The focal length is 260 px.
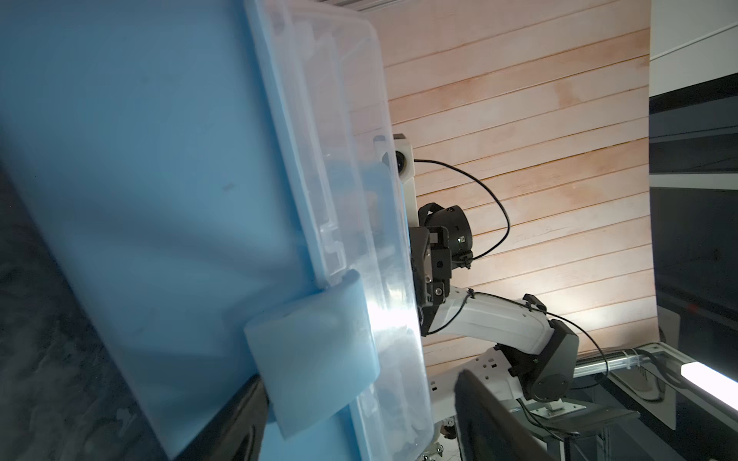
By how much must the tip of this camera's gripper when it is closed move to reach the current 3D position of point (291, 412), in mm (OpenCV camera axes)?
(-25, 9, 1)

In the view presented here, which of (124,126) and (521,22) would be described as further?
(521,22)

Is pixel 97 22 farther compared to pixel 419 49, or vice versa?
pixel 419 49

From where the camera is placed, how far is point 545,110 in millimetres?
674

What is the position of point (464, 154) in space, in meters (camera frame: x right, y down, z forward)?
(0.278, -0.212, 0.697)

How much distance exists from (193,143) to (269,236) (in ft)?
0.110

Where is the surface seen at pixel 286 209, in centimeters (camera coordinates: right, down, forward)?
(-2.6, -0.9, 8.9)

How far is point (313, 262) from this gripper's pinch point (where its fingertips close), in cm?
4.6

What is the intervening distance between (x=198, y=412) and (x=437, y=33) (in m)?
0.798

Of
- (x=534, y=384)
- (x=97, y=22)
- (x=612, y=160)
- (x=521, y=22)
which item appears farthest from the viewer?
(x=612, y=160)

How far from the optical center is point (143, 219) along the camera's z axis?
0.248 ft

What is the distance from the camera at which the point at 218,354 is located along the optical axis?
0.301ft

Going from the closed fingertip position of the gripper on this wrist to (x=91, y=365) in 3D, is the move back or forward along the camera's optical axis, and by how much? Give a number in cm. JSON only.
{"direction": "forward", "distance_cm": 4.4}

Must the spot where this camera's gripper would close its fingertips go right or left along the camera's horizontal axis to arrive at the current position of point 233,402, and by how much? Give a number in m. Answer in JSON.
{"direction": "left", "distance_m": 0.037}

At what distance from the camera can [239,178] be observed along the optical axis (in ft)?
0.266

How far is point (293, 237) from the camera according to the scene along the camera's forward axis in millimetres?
93

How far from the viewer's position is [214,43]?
0.233ft

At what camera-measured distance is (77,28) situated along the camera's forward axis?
0.206 ft

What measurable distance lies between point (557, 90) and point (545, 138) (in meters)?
0.110

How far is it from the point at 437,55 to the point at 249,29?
0.720 metres

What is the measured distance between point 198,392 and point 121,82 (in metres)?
0.093

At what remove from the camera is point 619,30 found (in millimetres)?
635

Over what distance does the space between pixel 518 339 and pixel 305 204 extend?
38.2 cm

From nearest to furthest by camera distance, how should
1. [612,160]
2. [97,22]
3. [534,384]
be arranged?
1. [97,22]
2. [534,384]
3. [612,160]

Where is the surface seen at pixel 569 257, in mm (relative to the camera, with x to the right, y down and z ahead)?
(607, 52, 752)

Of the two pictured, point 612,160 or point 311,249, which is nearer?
point 311,249

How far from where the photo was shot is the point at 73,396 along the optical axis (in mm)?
128
